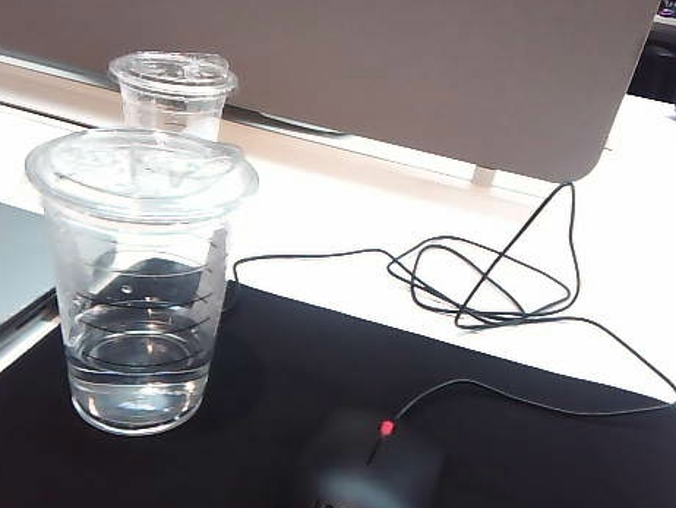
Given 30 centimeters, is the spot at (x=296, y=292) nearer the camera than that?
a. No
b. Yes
a
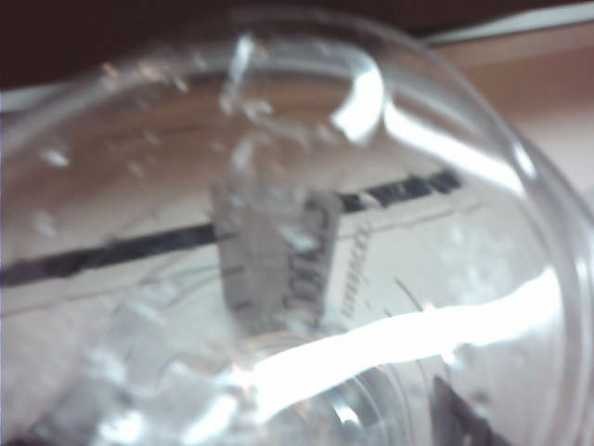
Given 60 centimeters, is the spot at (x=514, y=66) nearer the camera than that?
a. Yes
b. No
a
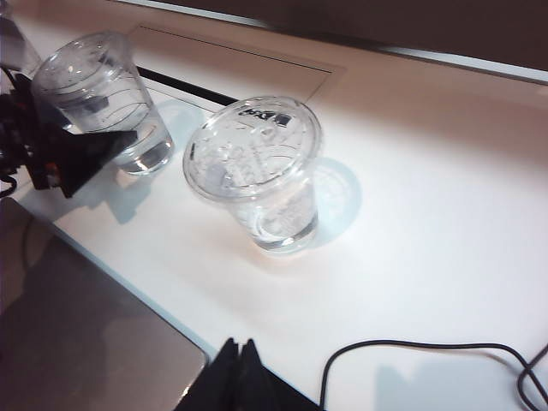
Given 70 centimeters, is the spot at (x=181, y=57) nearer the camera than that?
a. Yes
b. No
a
